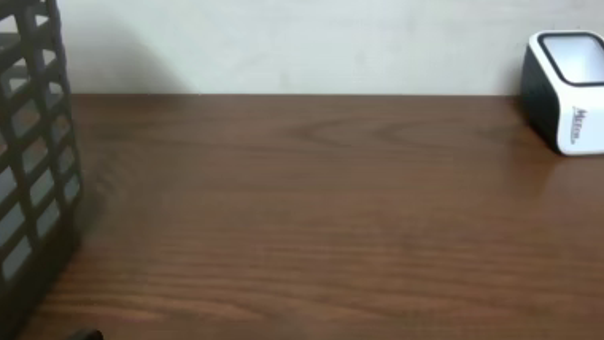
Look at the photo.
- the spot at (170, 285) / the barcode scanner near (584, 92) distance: 38.0 centimetres
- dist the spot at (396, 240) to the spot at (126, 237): 19.9 centimetres
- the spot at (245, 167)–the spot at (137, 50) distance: 21.9 centimetres
